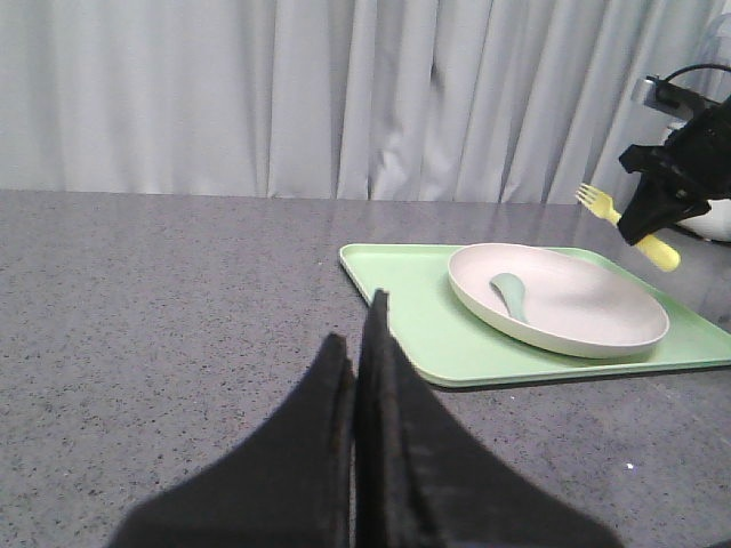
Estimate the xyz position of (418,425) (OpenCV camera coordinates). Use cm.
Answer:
(0.8, 2.6, 8.2)

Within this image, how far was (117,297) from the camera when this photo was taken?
1.641 feet

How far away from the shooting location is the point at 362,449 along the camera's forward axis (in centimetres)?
10.1

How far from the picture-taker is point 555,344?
0.496 m

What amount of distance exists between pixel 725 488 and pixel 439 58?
0.669 meters

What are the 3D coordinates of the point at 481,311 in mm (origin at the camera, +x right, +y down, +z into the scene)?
(109, 59, 529)

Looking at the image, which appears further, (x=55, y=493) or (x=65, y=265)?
(x=65, y=265)

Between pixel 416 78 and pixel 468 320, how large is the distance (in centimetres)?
43.2

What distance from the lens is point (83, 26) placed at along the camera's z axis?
2.151ft

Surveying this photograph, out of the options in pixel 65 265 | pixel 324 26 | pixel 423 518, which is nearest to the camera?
pixel 423 518

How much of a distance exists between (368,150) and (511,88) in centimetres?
26.1

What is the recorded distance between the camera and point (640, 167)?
20.03 inches

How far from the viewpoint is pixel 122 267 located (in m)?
0.554

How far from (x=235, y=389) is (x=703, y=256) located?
0.775m

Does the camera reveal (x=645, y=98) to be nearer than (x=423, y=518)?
No

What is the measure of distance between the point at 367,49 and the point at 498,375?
1.681 feet

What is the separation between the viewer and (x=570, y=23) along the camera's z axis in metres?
0.894

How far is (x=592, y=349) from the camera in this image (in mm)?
492

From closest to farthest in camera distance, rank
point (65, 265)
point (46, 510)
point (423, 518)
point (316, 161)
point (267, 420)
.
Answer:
1. point (423, 518)
2. point (267, 420)
3. point (46, 510)
4. point (65, 265)
5. point (316, 161)

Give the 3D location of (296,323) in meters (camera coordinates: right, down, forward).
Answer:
(-0.063, 0.068, 0.506)

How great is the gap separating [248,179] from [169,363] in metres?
0.425

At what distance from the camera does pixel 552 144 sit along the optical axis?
989mm
